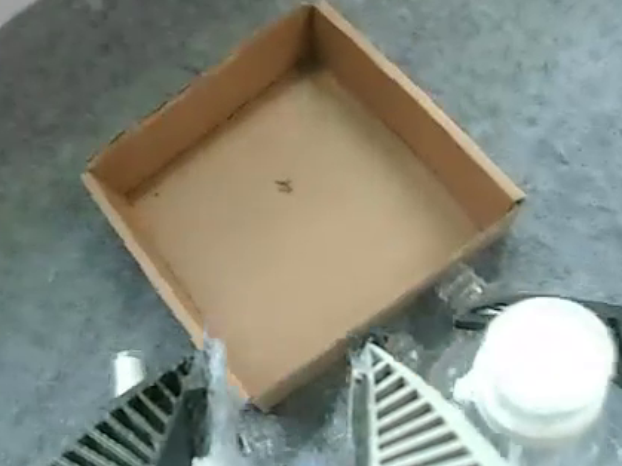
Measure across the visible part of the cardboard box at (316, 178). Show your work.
Physical span ≈ 15.5 cm
Edges: (161, 296), (425, 96)
Span in the image = sqrt((425 - 161)^2 + (296 - 96)^2) = 331 px
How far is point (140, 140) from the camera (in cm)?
35.3
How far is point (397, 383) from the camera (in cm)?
11.7
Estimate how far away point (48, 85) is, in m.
0.422
